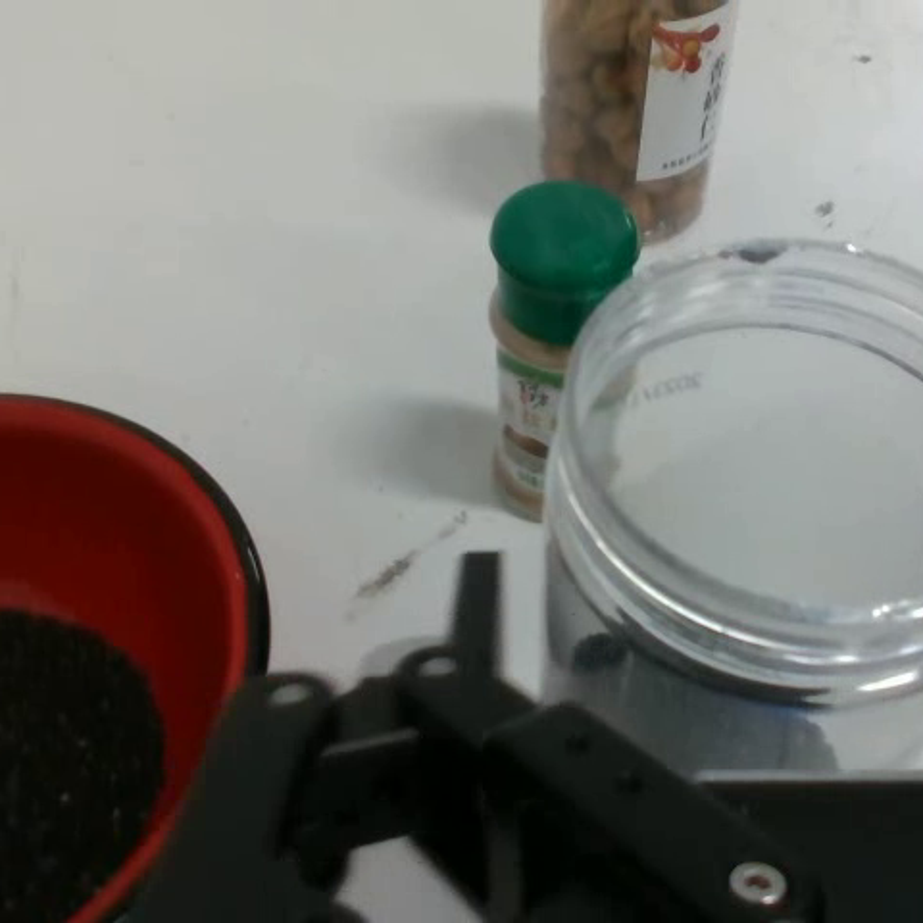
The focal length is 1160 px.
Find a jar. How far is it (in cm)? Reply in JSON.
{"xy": [635, 68], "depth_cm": 36.3}
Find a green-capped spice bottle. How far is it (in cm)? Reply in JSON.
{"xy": [564, 239], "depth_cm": 27.4}
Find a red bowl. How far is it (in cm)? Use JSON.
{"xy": [72, 518], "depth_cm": 30.4}
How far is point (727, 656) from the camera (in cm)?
14.6
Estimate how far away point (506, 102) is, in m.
0.470
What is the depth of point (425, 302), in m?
0.403
